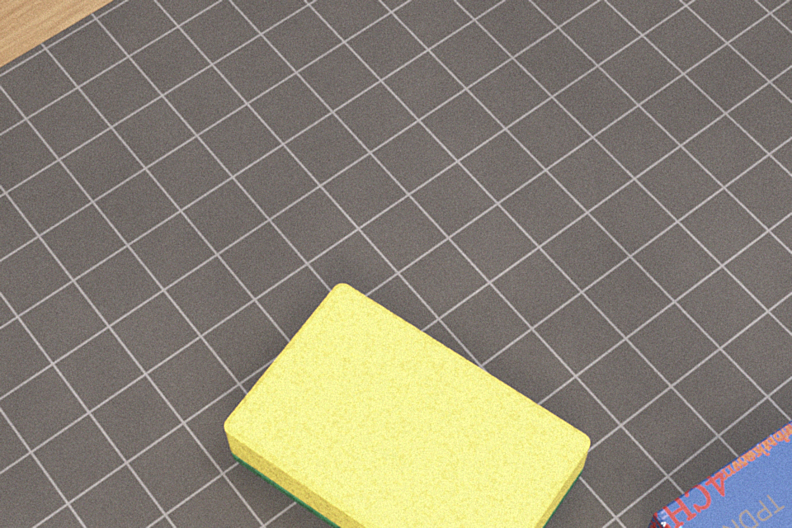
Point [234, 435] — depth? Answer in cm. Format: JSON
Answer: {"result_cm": 50.9}
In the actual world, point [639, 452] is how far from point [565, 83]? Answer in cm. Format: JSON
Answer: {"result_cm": 15.6}
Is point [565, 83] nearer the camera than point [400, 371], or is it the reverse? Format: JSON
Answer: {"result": "point [400, 371]"}
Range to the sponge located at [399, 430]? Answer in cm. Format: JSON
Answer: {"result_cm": 50.8}
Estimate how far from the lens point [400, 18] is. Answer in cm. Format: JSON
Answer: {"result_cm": 62.3}
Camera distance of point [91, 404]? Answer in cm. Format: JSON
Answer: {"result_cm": 54.4}
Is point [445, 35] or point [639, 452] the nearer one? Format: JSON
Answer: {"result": "point [639, 452]"}
